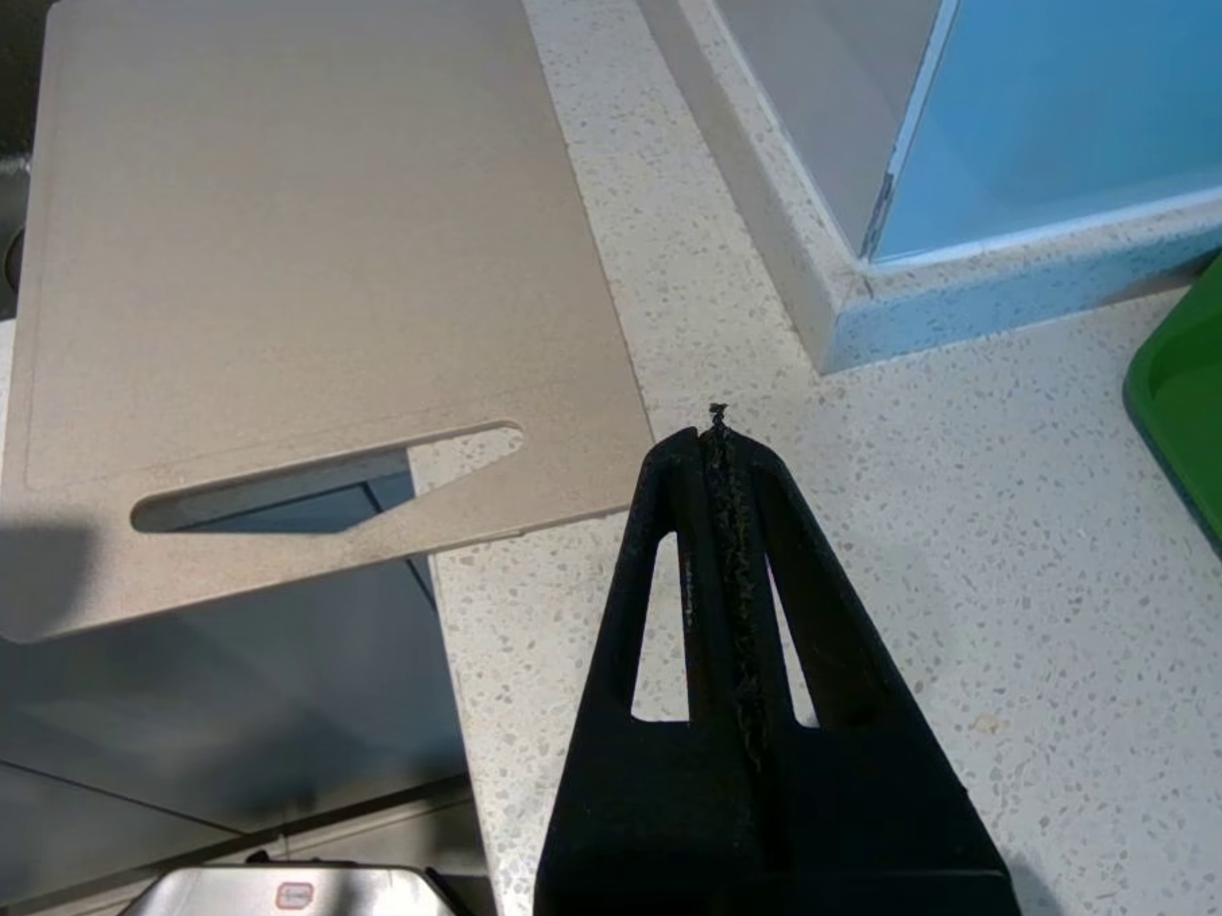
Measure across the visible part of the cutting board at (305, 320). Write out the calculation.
Actual span ≈ 26.5 cm
Edge pixels: (19, 320), (615, 320)
Span in pixels = 615 - 19 = 596 px
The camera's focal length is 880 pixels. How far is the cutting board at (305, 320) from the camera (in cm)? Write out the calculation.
Distance from the camera = focal length × actual span / span in pixels = 880 × 26.5 / 596 = 39.1 cm
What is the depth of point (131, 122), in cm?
44.3
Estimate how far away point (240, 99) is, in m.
0.45
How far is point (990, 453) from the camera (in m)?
0.34
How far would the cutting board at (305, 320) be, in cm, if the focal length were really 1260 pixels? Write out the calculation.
Distance from the camera = focal length × actual span / span in pixels = 1260 × 26.5 / 596 = 56.0 cm
